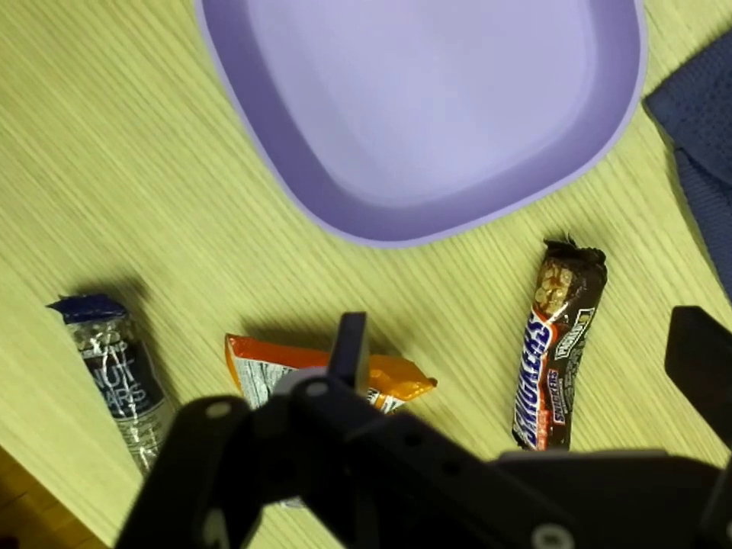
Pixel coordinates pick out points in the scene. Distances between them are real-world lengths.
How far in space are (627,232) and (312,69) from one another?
0.608 feet

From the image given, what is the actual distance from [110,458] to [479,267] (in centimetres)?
27.0

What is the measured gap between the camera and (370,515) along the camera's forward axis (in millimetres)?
100

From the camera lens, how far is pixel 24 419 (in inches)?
14.89

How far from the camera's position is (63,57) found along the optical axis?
11.89 inches

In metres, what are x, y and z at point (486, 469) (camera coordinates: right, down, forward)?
(0.019, 0.030, 0.085)

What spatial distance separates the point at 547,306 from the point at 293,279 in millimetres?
141

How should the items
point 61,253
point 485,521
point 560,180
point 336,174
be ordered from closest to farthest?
1. point 485,521
2. point 560,180
3. point 336,174
4. point 61,253

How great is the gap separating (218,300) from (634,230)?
0.236m

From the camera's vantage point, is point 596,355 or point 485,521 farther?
point 596,355

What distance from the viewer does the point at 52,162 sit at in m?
0.321

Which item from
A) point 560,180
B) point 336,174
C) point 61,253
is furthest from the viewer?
point 61,253

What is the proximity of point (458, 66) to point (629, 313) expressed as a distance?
0.164 m

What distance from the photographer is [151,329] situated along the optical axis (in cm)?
34.6

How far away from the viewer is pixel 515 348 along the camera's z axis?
317 mm

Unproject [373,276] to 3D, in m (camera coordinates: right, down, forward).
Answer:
(0.004, 0.001, 0.316)

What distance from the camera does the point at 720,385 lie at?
128 mm

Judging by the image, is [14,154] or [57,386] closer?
[14,154]

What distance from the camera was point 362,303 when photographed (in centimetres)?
32.2

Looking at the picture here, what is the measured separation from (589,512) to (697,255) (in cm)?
25.5

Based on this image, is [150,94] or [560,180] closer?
[560,180]

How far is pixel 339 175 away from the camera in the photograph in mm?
300

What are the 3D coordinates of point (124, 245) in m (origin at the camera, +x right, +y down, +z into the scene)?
(-0.136, -0.016, 0.331)
